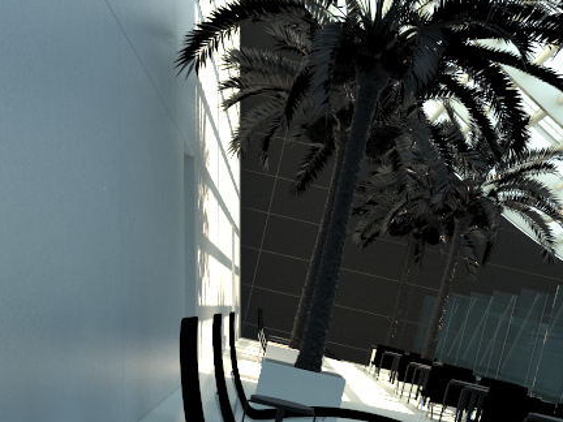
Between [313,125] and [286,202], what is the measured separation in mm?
19136

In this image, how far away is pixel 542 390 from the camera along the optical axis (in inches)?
735

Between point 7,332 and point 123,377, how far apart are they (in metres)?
4.01

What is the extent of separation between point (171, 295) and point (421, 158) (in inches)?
524

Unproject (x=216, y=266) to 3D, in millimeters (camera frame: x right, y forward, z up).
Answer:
(-1339, 23810, -1153)

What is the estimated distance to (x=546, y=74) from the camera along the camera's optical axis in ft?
46.0

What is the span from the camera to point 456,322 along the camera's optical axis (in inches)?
1184

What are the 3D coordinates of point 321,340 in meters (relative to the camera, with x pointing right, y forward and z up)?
(0.48, 13.62, -1.54)

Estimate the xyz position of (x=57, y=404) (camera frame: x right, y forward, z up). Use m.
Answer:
(-1.30, 6.51, -1.11)

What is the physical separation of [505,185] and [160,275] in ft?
53.1

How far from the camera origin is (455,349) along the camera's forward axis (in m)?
30.0

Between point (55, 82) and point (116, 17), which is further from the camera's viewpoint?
point (116, 17)

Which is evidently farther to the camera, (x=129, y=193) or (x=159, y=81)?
(x=159, y=81)

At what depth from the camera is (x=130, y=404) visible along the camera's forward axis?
973 centimetres

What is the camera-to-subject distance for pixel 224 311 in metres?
27.1

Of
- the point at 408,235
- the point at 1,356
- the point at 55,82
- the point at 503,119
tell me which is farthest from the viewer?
the point at 408,235

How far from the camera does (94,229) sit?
26.3 feet

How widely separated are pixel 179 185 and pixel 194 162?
2863mm

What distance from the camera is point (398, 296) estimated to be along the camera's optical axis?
35.2 meters

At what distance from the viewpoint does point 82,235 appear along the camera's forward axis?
24.7ft

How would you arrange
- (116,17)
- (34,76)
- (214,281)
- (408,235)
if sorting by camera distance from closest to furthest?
(34,76) → (116,17) → (214,281) → (408,235)

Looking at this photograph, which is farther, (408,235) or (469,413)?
(408,235)

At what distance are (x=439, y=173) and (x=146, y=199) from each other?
28.7 ft
